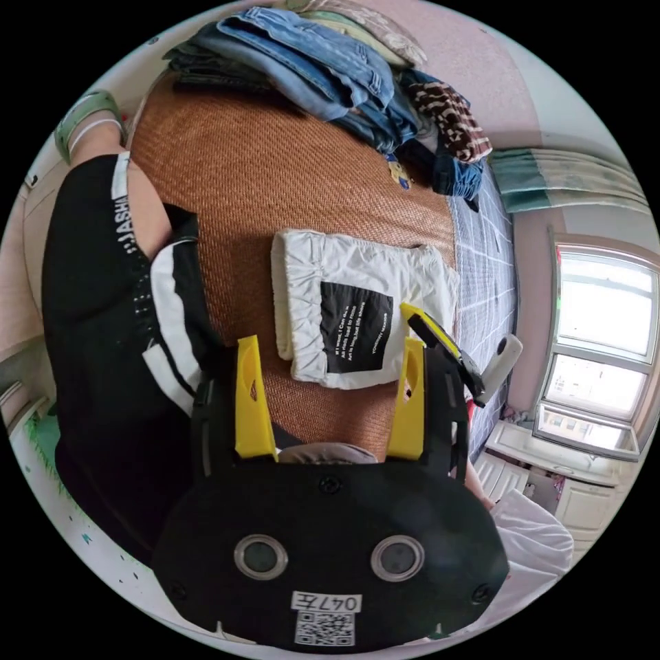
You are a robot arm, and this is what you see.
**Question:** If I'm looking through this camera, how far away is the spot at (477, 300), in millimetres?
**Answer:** I'd estimate 1081 mm.

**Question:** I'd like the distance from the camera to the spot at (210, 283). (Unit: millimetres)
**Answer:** It's about 288 mm away.

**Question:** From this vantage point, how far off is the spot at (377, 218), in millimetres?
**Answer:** The camera is 472 mm from the spot at (377, 218).

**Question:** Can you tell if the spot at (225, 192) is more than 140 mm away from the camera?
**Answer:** Yes.

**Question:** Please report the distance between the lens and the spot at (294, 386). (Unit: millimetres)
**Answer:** Depth: 413 mm.

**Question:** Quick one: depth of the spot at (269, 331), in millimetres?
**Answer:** It's roughly 359 mm from the lens.

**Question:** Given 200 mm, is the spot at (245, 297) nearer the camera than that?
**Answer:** No.

